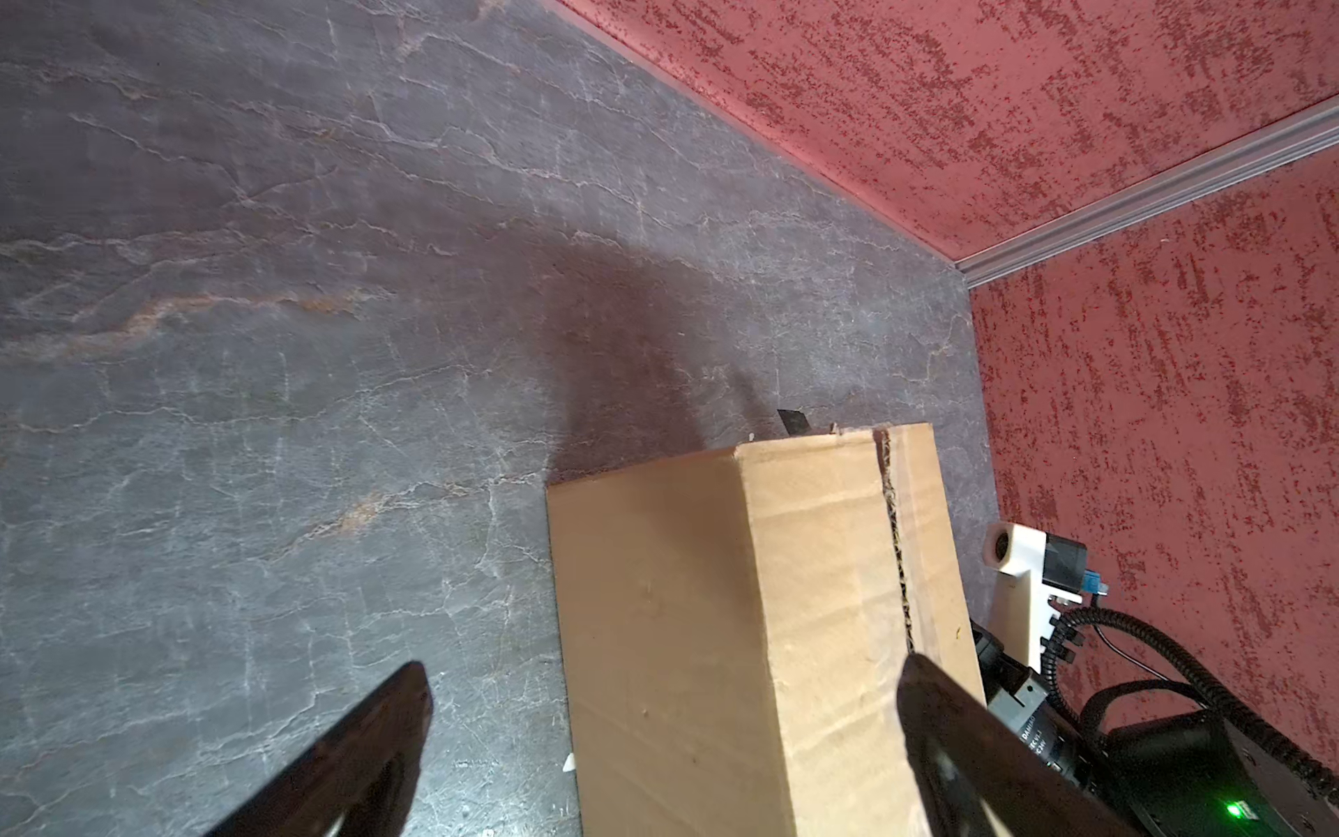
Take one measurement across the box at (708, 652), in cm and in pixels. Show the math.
Real span ≈ 19.9 cm
Edges: (564, 669), (968, 622)
Span in pixels = sqrt((968 - 564)^2 + (669 - 622)^2) = 407 px
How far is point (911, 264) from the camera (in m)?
0.607
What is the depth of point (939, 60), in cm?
41.7
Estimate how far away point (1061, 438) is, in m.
0.629
